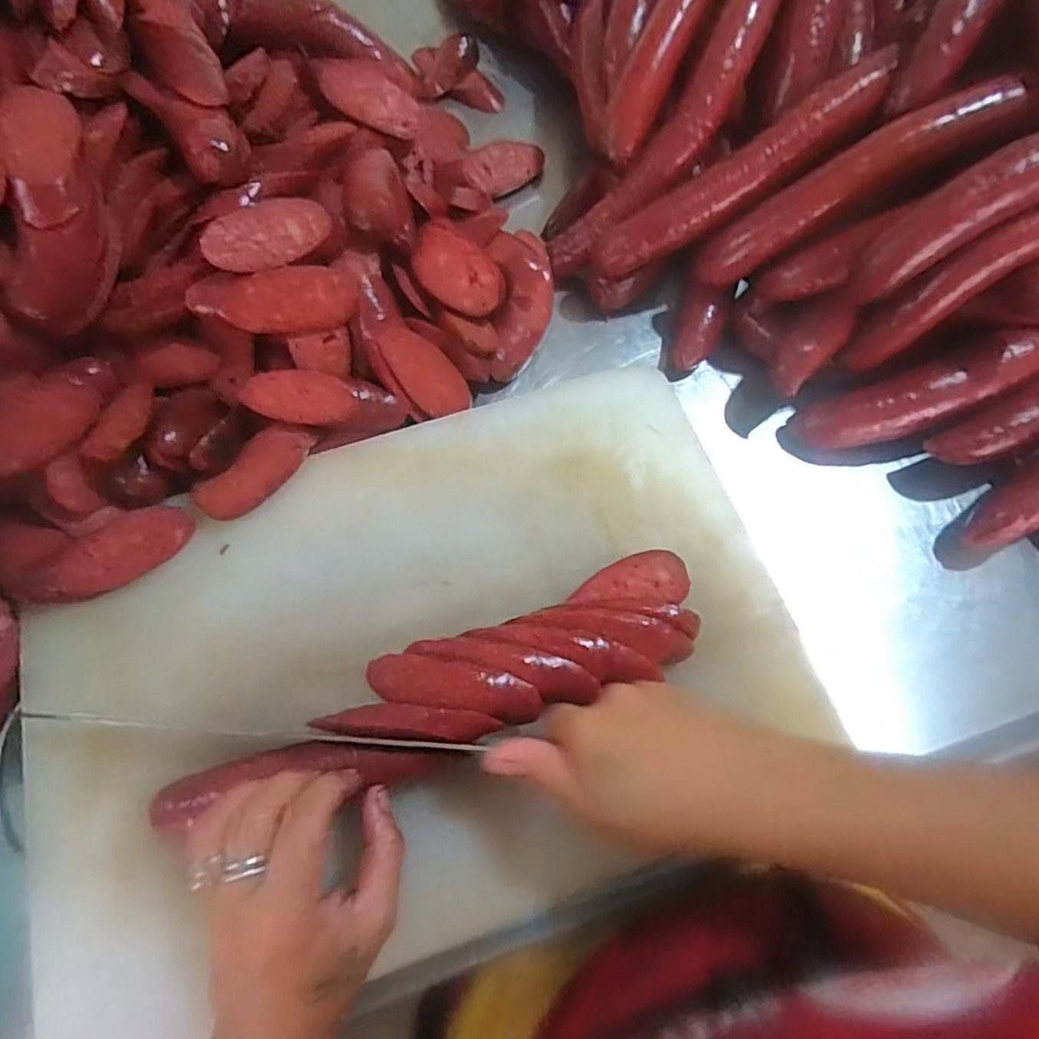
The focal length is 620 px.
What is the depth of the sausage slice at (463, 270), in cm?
42.9
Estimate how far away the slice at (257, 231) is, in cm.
37.7
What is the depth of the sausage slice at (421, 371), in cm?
41.8
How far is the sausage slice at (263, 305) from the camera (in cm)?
38.6
